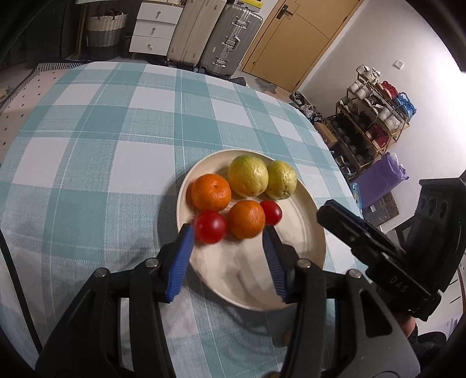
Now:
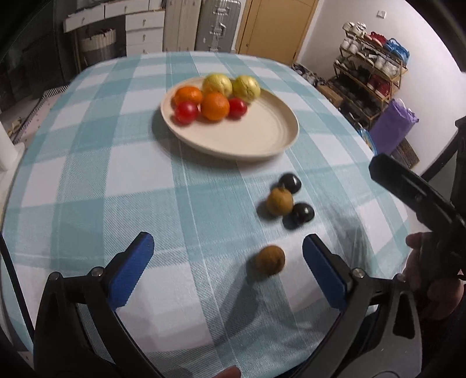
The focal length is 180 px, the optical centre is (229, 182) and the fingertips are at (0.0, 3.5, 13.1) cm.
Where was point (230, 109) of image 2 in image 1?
[265, 223]
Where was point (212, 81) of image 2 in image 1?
[245, 172]
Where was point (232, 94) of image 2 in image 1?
[266, 191]
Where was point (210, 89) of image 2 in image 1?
[242, 186]
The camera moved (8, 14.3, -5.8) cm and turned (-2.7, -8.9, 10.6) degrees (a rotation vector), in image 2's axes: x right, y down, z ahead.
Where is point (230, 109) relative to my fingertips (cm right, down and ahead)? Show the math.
Match in image 1: (265, 223)
Lens distortion: small
Corrected for the turn = (265, 223) rotated by (2.7, 8.9, -10.6) degrees = (301, 206)
Disparity in y = 206 - 109 = 97 px
Pixels from centre = 206 - 182 = 24 px
Depth = (focal length * move down - pixels from centre * move ahead) / disparity = (180 * 14.3 - 24 * (-5.8)) / 97 = (2574 - (-139.2)) / 97 = 2713.2 / 97 = 28.0 cm
Right of the camera ≈ 0.3 cm
Down from the camera ≈ -12.0 cm
Offset = (right, down, depth) - fingertips = (0.3, -12.0, 28.0) - (0.0, 3.5, 13.1) = (0.3, -15.5, 14.9) cm
If I closed now, would that point be between the fingertips? no
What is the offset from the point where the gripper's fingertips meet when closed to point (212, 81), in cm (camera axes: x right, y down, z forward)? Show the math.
Match in image 1: (245, 172)
Lens distortion: too large to triangulate
Depth by eye ≈ 27.1 cm
Right of the camera ≈ -2.9 cm
Down from the camera ≈ -17.3 cm
Offset = (right, down, depth) - fingertips = (-2.9, -17.3, 27.1) - (0.0, 3.5, 13.1) = (-2.9, -20.8, 14.0) cm
If I closed now, would that point be between the fingertips? no
